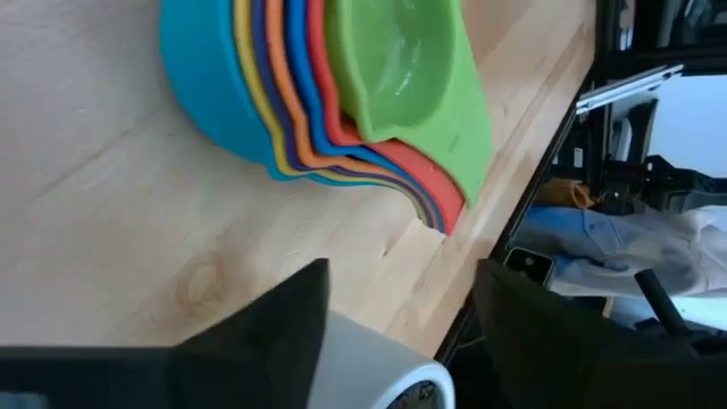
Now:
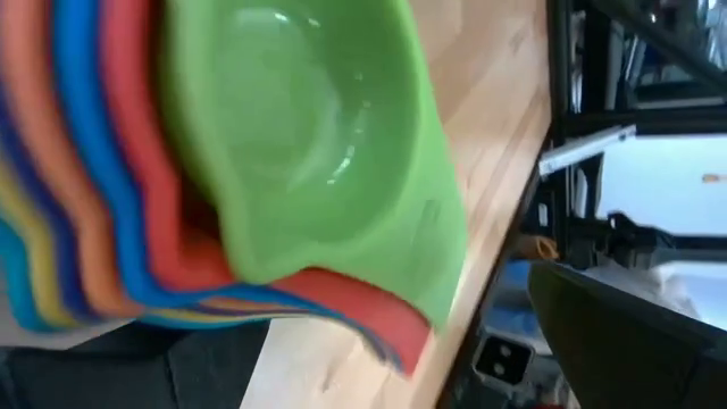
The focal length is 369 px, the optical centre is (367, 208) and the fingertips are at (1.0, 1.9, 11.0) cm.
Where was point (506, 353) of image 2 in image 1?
[529, 263]
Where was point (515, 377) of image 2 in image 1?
[537, 280]
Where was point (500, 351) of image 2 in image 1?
[525, 261]
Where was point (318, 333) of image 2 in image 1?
[382, 212]
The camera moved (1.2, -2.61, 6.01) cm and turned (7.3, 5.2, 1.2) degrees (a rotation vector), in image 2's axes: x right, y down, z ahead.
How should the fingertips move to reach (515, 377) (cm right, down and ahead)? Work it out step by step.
Match in image 1: (537, 280)
Lens distortion: small
Without the rotation = (537, 280) rotated by (-7.3, -5.2, -1.2) degrees = (505, 323)
Shift in y = 323 - 377 = -54 px
Pixels from centre = 323 - 208 = 115 px
Depth = (focal length × move down - pixels from centre × move ahead) / shift = (369 × (-2.61) - 115 × 6.01) / (-54) = (-963.09 - 691.15) / (-54) = -1654.24 / (-54) = 30.6 cm
Right of the camera ≈ 12.4 cm
Down from the camera ≈ 14.2 cm
Offset = (right, down, depth) - fingertips = (12.4, 14.2, 30.6) - (1.0, 1.9, 11.0) = (11.4, 12.3, 19.6) cm
Would the fingertips close on that exact spot? no
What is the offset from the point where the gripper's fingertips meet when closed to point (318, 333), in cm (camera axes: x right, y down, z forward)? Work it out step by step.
Match in image 1: (382, 212)
Lens distortion: small
Without the rotation = (382, 212) rotated by (-7.3, -5.2, -1.2) degrees = (349, 259)
Shift in y = 259 - 333 = -74 px
Pixels from centre = 259 - 208 = 51 px
Depth = (focal length × move down - pixels from centre × move ahead) / shift = (369 × (-2.61) - 51 × 6.01) / (-74) = (-963.09 - 306.51) / (-74) = -1269.6 / (-74) = 17.2 cm
Right of the camera = (x - centre x) × depth / focal length = (318 - 367) × 17.2 / 369 = -2.3 cm
Down from the camera = (y - centre y) × depth / focal length = (333 - 208) × 17.2 / 369 = 5.8 cm
Offset = (right, down, depth) - fingertips = (-2.3, 5.8, 17.2) - (1.0, 1.9, 11.0) = (-3.3, 3.9, 6.2) cm
Would the fingertips close on that exact spot? no
